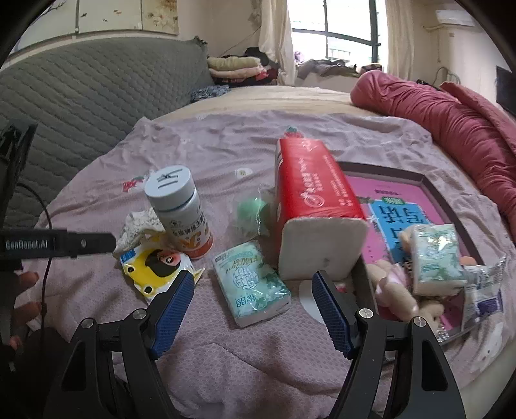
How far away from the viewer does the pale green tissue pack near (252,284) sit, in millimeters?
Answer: The pale green tissue pack near (252,284) sits about 172 millimeters away.
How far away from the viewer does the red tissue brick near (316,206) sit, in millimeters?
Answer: The red tissue brick near (316,206) sits about 151 millimeters away.
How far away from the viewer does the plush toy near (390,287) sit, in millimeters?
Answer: The plush toy near (390,287) sits about 133 millimeters away.
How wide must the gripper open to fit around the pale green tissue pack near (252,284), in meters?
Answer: The pale green tissue pack near (252,284): about 0.053 meters.
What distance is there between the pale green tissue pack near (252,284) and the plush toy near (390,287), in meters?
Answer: About 0.124 meters.
